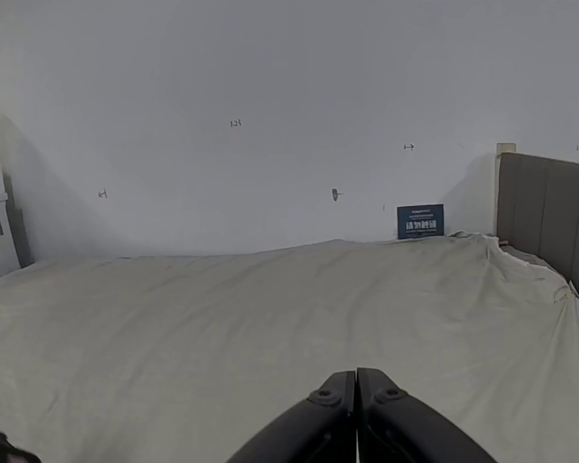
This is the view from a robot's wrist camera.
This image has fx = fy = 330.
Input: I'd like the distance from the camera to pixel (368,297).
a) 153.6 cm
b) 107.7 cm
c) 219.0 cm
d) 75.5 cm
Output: d
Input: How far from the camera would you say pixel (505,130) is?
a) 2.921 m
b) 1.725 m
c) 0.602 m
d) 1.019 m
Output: d
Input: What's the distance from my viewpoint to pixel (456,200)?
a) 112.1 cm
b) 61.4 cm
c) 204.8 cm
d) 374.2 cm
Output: a
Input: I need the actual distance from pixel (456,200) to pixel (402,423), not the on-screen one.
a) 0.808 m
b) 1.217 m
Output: b
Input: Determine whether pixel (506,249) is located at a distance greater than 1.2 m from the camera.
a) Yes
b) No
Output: b
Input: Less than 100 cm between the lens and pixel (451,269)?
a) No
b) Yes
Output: b
